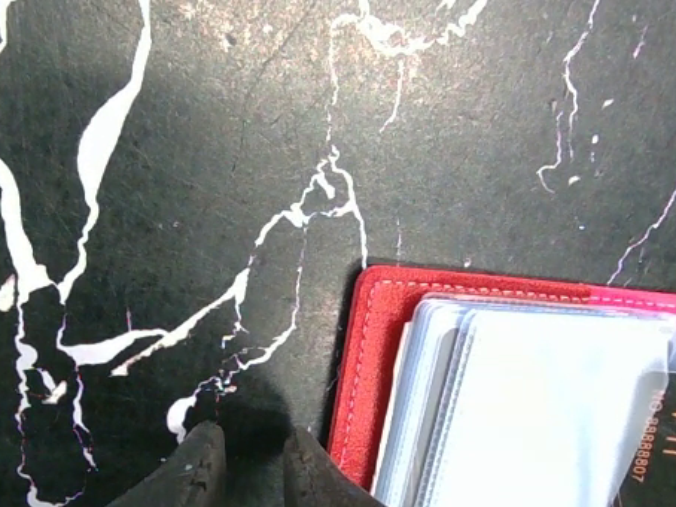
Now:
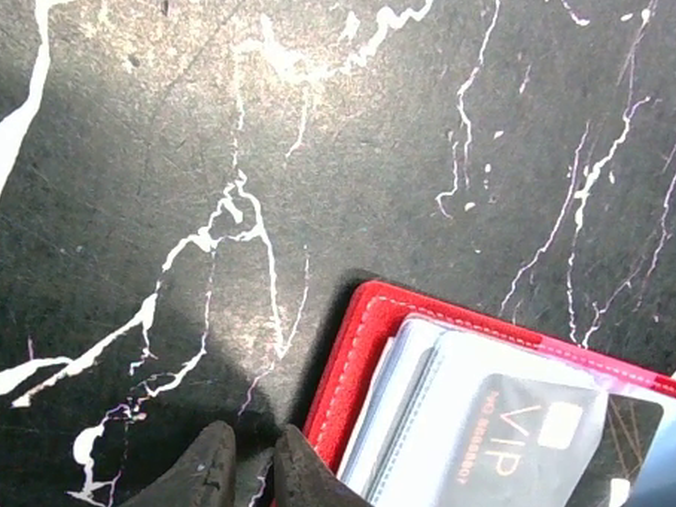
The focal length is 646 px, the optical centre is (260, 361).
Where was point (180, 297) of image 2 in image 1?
[272, 272]
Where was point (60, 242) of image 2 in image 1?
[158, 218]
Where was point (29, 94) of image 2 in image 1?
[131, 75]
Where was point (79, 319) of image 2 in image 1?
[175, 293]
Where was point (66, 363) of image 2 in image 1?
[161, 334]
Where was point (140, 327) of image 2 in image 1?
[233, 301]
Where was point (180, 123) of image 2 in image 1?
[275, 99]
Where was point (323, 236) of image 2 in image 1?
[417, 211]
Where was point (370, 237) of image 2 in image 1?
[465, 213]
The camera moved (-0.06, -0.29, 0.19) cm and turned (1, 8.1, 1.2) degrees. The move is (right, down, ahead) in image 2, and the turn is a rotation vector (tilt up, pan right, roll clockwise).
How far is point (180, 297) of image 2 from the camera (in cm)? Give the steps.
Match in image 1: (272, 272)
Lens distortion: small
With the camera's turn undone = (272, 272) rotated by (-1, -8.1, -1.2) degrees = (179, 284)
Parallax in y = 284 - 297 = -13 px
Pixels from centre = 284 - 361 = -77 px
Depth = (focal length × move down - pixels from centre × move ahead) / parallax = (646 × (-0.29) - (-77) × 0.19) / (-13) = (-187.34 - (-14.63)) / (-13) = -172.71 / (-13) = 13.3 cm
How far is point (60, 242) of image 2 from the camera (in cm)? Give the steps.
Match in image 1: (158, 218)
Lens distortion: small
With the camera's turn undone = (158, 218) rotated by (-1, -8.1, -1.2) degrees = (59, 228)
Parallax in y = 228 - 242 = -14 px
Pixels from centre = 228 - 361 = -133 px
Depth = (focal length × move down - pixels from centre × move ahead) / parallax = (646 × (-0.29) - (-133) × 0.19) / (-14) = (-187.34 - (-25.27)) / (-14) = -162.07 / (-14) = 11.6 cm
